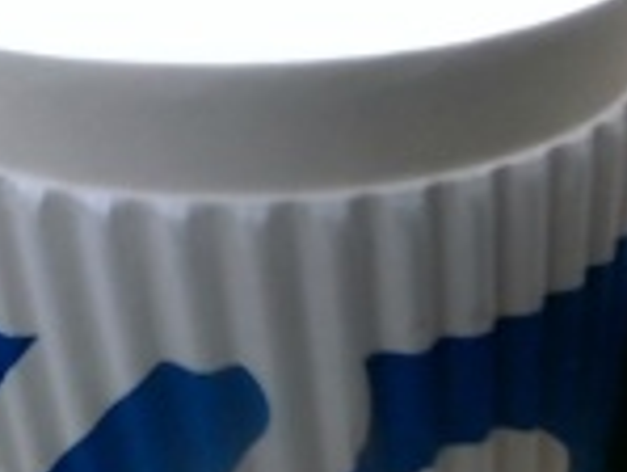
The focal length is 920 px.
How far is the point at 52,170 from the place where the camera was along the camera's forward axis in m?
0.052

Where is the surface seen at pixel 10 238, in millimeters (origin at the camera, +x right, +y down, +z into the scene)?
(-18, 0, 53)

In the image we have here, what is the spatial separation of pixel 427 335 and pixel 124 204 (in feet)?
0.067

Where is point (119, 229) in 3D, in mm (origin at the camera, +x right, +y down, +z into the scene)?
(-11, 0, 52)

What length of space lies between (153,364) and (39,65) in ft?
0.063

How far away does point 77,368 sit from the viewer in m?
0.056

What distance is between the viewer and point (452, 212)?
0.056 m

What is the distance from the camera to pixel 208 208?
0.169ft

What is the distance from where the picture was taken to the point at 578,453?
0.074 metres

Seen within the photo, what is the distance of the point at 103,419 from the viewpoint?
57mm

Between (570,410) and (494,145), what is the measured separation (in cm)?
2.4

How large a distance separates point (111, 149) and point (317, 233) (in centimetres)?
1.3

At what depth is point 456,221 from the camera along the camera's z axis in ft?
0.185

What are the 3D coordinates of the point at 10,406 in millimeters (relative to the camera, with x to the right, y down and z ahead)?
(-20, 11, 59)

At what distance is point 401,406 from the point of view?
60mm

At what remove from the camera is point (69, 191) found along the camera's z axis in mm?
51

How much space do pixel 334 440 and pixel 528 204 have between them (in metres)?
0.019
